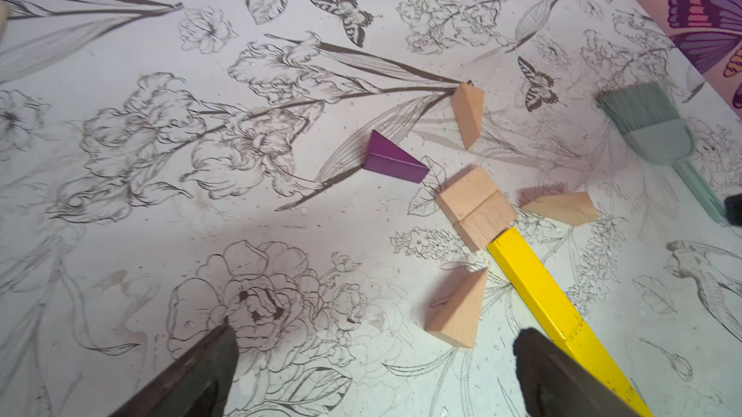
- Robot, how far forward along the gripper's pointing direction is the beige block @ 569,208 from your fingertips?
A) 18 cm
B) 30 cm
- A
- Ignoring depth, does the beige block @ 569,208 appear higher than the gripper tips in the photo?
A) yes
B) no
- A
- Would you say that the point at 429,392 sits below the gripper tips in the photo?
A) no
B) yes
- B
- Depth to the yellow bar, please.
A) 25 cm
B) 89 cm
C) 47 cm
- A
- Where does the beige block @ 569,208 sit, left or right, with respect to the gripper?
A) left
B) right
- B
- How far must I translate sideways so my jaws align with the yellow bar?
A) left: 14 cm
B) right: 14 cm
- B
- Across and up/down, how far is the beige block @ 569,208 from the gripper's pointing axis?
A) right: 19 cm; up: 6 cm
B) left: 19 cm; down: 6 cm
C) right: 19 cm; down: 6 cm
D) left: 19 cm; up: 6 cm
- C
